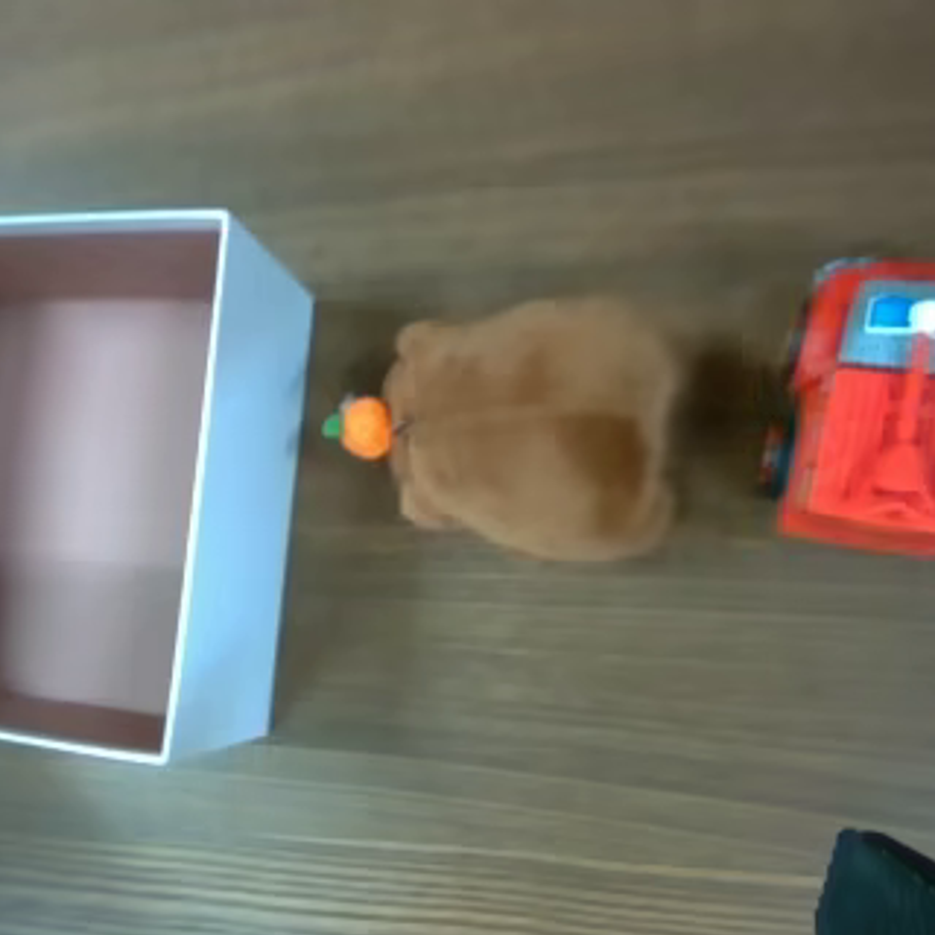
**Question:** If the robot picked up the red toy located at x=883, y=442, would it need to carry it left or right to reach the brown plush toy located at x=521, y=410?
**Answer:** Left.

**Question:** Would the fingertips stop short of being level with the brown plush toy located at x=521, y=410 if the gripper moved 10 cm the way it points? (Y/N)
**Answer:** Y.

